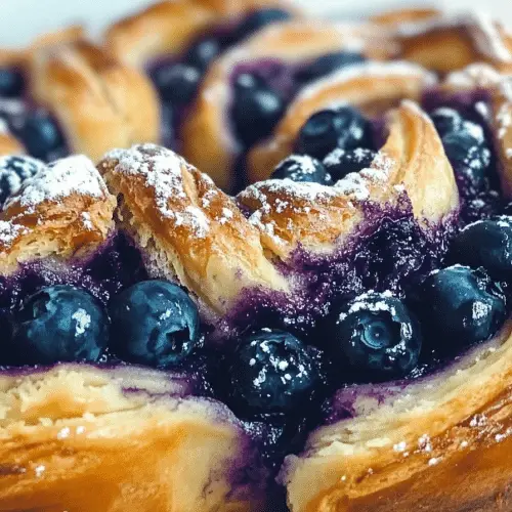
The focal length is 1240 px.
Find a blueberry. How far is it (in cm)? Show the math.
Pixel: (60, 327)
Edges: (12, 335), (108, 320)
Apparent size = √((108 − 12)² + (335 − 320)²) = 97 px
True size ≈ 1.5 cm
Depth = focal length × true size ÷ apparent size = 1240 × 1.5 ÷ 97 = 19.2 cm
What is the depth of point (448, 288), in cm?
20.2
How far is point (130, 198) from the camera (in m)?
0.208
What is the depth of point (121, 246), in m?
0.208
